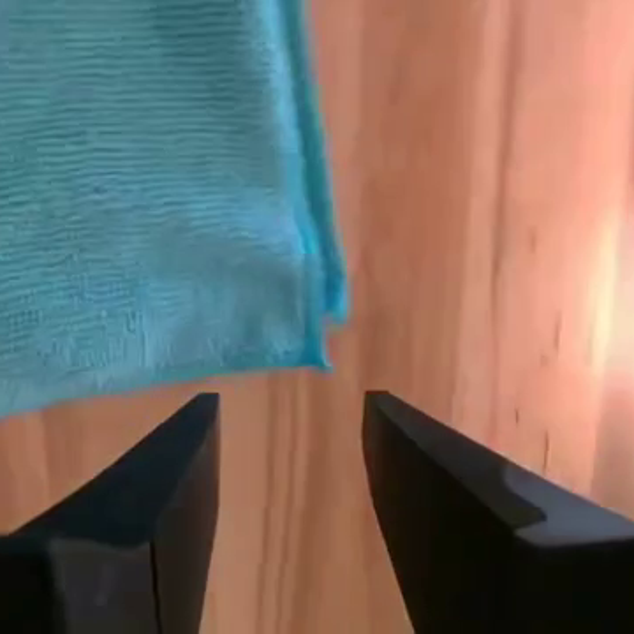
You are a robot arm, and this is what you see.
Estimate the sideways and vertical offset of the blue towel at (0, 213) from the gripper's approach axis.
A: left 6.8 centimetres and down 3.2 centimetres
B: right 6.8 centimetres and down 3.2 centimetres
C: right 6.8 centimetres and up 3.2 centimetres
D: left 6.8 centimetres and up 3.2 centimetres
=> D
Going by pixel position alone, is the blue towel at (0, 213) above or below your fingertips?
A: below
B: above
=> B
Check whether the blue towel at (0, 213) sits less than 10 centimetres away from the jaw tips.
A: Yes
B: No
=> A
